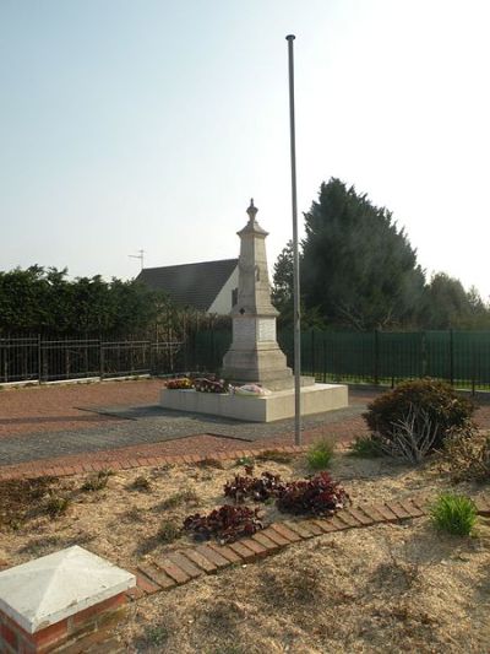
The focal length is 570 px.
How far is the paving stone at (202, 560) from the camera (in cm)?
351.6
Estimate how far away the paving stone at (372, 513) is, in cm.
424.6
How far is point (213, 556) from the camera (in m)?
3.578
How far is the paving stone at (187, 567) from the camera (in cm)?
347.9
